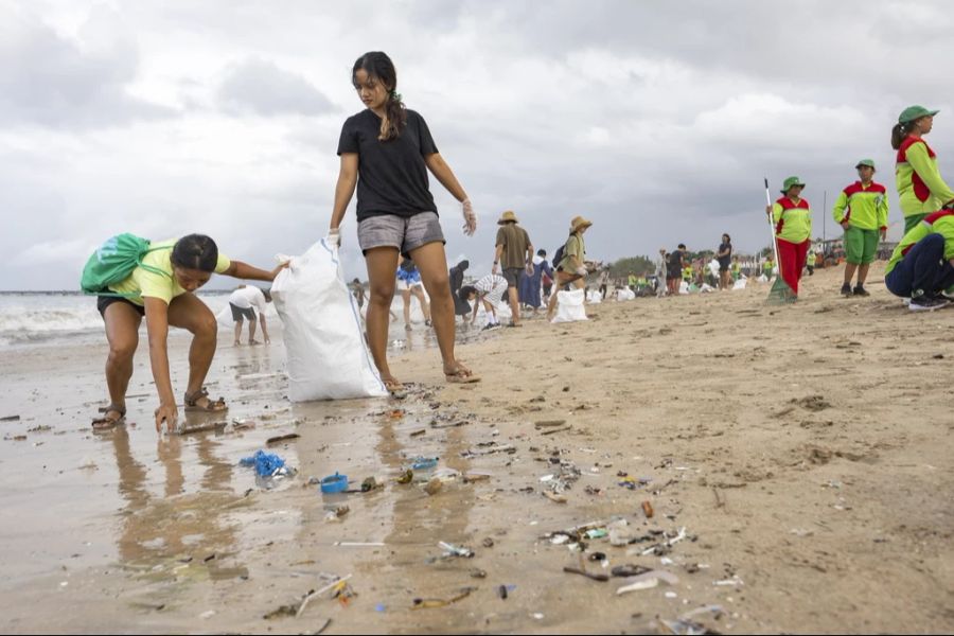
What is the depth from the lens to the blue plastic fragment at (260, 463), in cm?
272.5
